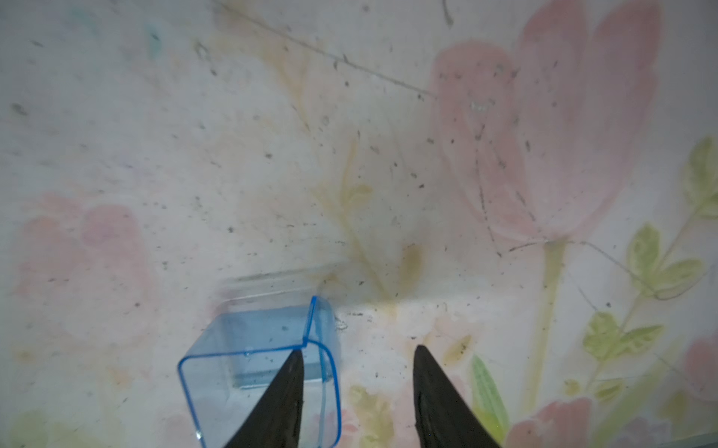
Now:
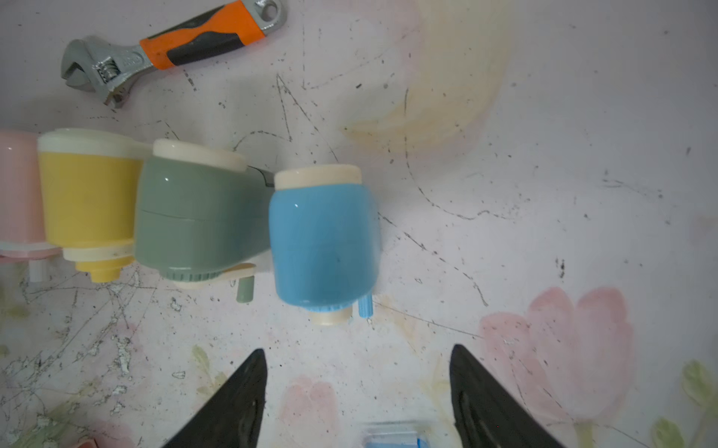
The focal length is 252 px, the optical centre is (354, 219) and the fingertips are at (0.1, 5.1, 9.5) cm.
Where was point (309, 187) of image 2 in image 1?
out of view
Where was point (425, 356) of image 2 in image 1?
[327, 138]
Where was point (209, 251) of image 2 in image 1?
out of view
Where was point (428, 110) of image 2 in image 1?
out of view
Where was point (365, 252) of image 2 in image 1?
out of view
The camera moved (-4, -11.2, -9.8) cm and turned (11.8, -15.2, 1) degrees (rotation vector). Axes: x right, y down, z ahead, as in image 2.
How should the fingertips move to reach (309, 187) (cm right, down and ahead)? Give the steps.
In image 1: out of view, so can't triangulate
Depth ≈ 12.1 cm
Right of the camera = (x − centre x) × depth / focal length = (309 − 354) × 12.1 / 252 = -2.2 cm
Down from the camera = (y − centre y) × depth / focal length = (187 − 219) × 12.1 / 252 = -1.5 cm
From the fingertips = (right, down, depth) − fingertips = (-2.2, -1.5, 12.1) − (0.1, 5.1, 9.5) = (-2.3, -6.6, 2.6) cm
Is that point where the fingertips would close? no
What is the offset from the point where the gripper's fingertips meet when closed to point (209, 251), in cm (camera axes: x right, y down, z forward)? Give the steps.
In image 1: out of view, so can't triangulate
Depth ≈ 13.9 cm
Right of the camera = (x − centre x) × depth / focal length = (209 − 354) × 13.9 / 252 = -8.0 cm
Down from the camera = (y − centre y) × depth / focal length = (251 − 219) × 13.9 / 252 = 1.8 cm
From the fingertips = (right, down, depth) − fingertips = (-8.0, 1.8, 13.9) − (0.1, 5.1, 9.5) = (-8.1, -3.3, 4.4) cm
Is that point where the fingertips would close? no
